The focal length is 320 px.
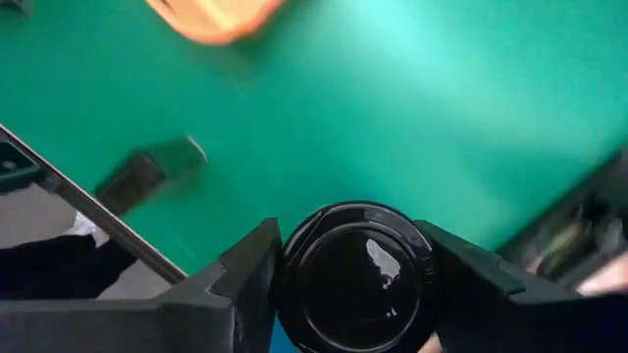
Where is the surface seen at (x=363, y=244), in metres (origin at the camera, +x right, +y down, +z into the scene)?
(0.012, 0.017, 0.082)

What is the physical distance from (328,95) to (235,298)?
0.26 m

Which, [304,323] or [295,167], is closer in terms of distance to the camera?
[304,323]

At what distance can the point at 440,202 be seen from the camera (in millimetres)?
320

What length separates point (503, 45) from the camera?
280mm

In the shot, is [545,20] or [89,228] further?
[89,228]

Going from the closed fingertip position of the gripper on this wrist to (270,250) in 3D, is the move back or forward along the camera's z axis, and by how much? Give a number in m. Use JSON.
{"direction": "back", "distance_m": 0.024}

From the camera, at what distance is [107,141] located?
328 mm

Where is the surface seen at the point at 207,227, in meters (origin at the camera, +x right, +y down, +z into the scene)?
(-0.118, 0.054, 0.345)

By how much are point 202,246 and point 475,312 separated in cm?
32.6

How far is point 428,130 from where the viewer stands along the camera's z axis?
303 millimetres

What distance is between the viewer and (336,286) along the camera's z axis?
0.268ft

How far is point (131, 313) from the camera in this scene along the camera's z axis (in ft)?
0.11

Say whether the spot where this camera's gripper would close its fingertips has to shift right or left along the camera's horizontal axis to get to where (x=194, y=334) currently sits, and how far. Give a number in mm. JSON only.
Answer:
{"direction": "left", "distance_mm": 28}

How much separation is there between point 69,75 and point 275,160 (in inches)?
8.75

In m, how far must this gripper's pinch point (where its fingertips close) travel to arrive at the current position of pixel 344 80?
0.22

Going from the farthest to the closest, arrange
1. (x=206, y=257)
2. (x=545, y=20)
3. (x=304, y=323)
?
(x=206, y=257), (x=545, y=20), (x=304, y=323)

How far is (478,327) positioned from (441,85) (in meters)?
0.26

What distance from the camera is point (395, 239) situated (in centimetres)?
8.2

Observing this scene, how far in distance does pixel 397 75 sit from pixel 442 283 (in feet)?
0.81

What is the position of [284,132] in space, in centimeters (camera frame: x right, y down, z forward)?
(-3.2, -4.5, 31.4)

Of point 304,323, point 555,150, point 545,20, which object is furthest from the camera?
point 555,150

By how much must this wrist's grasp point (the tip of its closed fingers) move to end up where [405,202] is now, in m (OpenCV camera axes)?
(0.080, 0.006, 0.213)

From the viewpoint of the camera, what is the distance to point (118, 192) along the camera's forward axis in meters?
0.25

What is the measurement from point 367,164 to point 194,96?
18.2 cm

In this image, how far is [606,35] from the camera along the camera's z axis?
27.1cm

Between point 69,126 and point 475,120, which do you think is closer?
point 475,120
